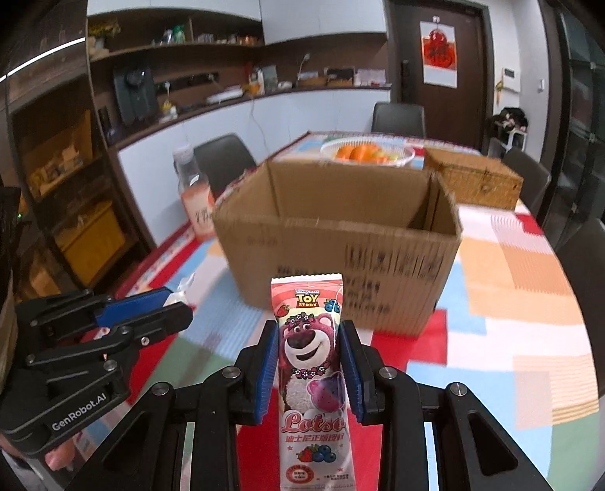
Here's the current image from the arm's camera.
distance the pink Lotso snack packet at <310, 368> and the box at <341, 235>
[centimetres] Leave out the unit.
11.5

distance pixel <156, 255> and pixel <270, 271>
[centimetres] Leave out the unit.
34.9

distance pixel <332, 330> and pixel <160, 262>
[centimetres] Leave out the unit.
44.5

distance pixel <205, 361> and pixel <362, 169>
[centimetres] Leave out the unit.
31.4

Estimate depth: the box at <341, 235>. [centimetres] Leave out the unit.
19.1

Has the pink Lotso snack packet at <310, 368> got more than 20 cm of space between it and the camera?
No.

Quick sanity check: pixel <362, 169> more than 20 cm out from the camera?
Yes.

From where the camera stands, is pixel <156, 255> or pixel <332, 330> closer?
pixel <332, 330>

